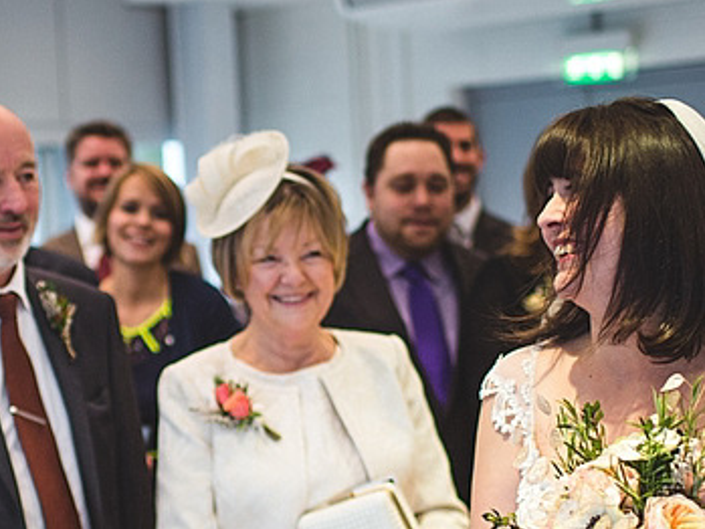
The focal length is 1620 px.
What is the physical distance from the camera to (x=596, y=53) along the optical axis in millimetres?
8859

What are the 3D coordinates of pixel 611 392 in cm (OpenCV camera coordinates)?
(38, 19, 242)

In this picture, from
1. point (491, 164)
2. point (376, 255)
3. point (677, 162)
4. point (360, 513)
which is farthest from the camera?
point (491, 164)

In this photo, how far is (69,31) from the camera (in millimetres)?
9235

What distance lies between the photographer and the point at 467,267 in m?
4.87

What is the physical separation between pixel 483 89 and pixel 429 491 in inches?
257

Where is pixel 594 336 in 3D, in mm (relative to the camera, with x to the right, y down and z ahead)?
(360, 108, 2441)

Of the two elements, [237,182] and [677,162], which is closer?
[677,162]

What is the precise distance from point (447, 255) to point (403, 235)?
0.16m

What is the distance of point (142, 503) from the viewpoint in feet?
11.0

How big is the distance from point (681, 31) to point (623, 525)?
7045 mm

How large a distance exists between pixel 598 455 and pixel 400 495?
3.63 feet

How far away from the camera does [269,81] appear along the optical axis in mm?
10180

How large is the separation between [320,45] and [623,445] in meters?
8.03

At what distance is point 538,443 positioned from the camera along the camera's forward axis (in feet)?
7.95

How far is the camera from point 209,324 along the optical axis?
4.76m

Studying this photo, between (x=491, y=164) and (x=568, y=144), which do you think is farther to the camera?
(x=491, y=164)

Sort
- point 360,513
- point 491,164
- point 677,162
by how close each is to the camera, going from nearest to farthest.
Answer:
point 677,162
point 360,513
point 491,164

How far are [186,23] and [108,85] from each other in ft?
2.26

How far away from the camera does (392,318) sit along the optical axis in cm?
461

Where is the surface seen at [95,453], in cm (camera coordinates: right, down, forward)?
(-52, 39, 327)

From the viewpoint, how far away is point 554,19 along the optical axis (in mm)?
9115

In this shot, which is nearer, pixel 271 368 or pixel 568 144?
pixel 568 144
